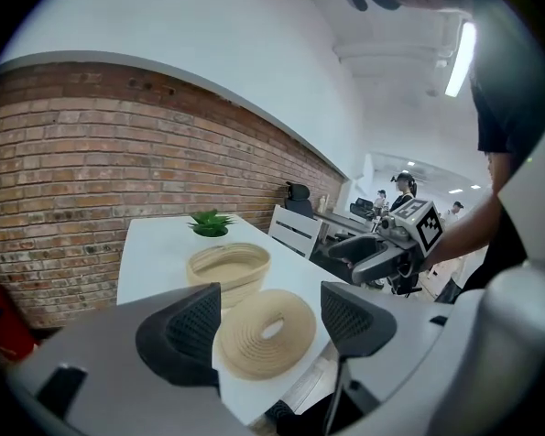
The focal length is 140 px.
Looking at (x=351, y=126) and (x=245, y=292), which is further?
(x=351, y=126)

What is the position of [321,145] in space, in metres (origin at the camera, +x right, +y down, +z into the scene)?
(0.507, -0.756, 1.295)

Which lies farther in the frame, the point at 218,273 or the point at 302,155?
the point at 302,155

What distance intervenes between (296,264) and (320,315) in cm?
22.7

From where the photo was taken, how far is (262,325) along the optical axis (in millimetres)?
245

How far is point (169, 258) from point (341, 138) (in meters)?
2.16

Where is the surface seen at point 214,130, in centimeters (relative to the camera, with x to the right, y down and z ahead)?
(-32.7, -49.7, 67.1)

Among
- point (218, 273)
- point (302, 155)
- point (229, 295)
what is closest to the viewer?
point (229, 295)

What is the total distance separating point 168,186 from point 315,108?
133.5 centimetres

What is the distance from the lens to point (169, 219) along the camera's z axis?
24.31 inches

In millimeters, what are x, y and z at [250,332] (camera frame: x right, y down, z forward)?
(-42, 222, 224)

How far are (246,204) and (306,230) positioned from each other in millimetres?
475

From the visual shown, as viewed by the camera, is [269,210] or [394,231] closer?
[394,231]

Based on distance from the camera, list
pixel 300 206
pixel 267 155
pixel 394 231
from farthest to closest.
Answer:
1. pixel 300 206
2. pixel 267 155
3. pixel 394 231

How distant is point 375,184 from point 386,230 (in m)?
6.34

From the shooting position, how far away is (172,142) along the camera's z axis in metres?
0.54

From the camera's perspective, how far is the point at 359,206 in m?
2.33

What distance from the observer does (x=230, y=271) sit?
1.257 feet

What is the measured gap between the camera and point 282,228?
1015 millimetres

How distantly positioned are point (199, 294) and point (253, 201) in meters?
1.02

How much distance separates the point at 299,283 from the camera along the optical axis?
413 millimetres

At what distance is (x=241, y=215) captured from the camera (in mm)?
1027

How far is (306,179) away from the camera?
1560 mm
